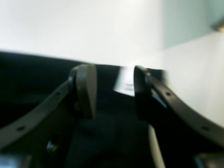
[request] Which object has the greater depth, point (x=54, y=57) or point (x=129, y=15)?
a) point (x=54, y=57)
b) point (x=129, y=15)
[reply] b
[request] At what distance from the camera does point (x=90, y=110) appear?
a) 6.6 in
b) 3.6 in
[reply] b
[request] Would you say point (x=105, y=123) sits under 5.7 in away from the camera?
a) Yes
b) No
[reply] b
